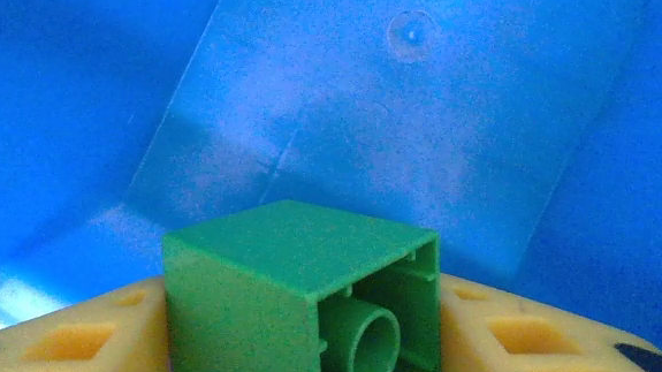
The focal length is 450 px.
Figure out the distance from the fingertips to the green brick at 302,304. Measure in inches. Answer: 1.4
